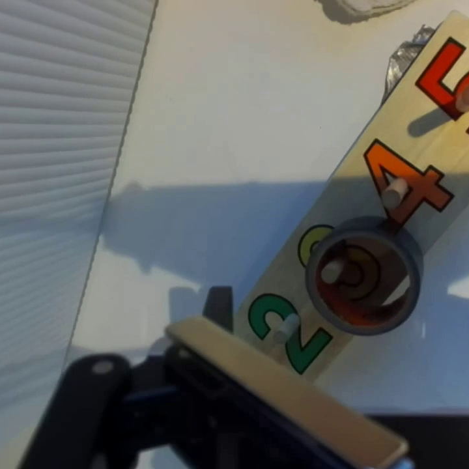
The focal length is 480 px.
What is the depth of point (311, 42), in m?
0.218
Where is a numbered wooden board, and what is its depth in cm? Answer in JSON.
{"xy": [427, 144], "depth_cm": 19.8}
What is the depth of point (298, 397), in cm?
8.7
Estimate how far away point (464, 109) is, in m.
0.189
